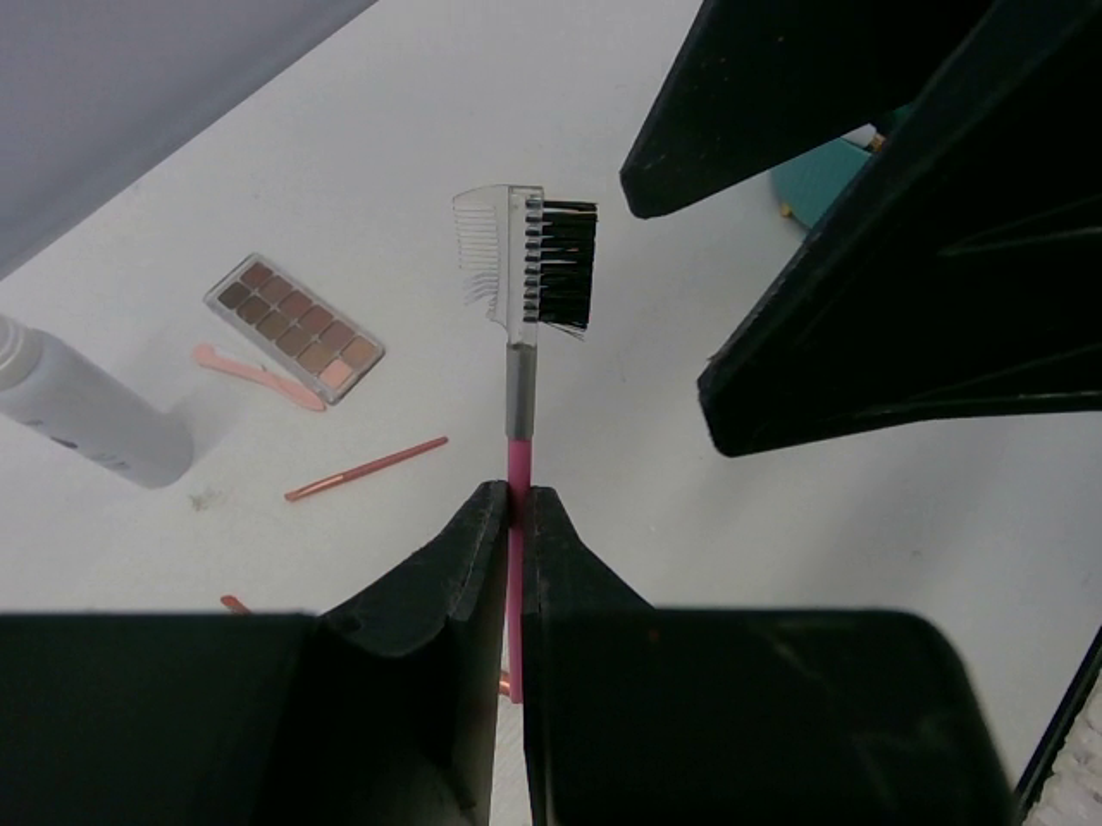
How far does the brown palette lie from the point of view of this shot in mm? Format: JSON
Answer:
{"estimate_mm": 458}
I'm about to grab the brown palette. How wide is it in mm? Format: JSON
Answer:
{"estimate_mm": 49}
